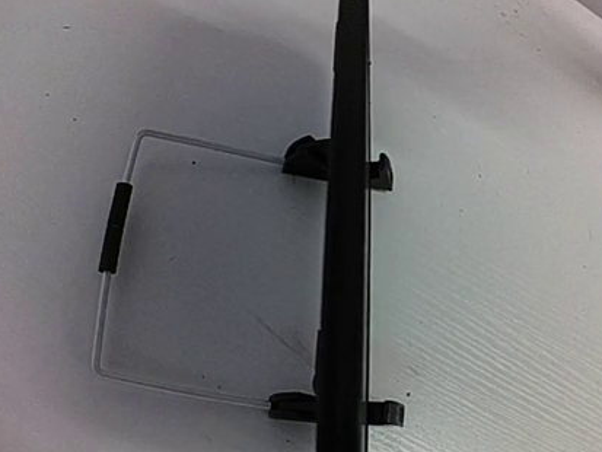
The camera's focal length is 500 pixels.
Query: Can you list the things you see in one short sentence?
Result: I see a long black bar, a thin bent wire with a black sleeve, and black clip-like pieces on a pale surface.
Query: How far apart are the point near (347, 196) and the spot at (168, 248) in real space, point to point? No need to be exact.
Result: I get 0.24m.
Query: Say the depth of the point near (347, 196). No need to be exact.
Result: It's 0.07m away.
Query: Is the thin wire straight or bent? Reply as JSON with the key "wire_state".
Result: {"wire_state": "bent"}
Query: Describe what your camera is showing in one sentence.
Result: A dark, narrow bar crosses the view over a pale surface, with a squared wire loop sticking out to its left and small black fittings along it.
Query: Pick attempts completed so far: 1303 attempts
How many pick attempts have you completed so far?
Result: 1303 attempts
